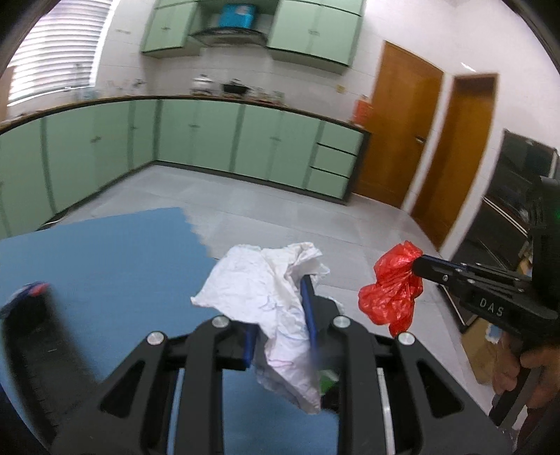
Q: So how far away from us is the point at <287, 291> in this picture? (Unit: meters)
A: 0.10 m
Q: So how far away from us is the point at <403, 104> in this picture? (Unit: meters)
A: 1.92 m
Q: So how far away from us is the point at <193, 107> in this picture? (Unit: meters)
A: 1.74 m
